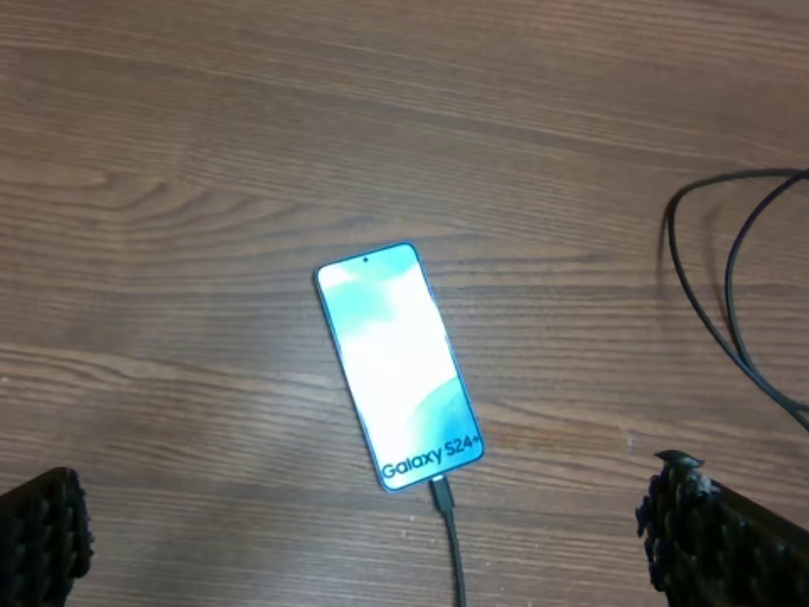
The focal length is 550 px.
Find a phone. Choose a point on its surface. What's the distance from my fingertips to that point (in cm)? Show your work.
Where the fingertips would meet: pixel (344, 498), depth ≈ 9.5 cm
Phone: pixel (395, 353), depth ≈ 37.3 cm
Forward = object depth − fingertip depth = 37.3 − 9.5 = 27.8 cm
Right of the fingertips ≈ 3.1 cm
Down from the fingertips ≈ -0.1 cm
Distance = √(forward² + right² + down²) = √(27.8² + 3.1² + (-0.1)²) = 28.0 cm
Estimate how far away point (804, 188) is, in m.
0.466
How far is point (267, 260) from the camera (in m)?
0.379
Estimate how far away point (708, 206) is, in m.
0.446
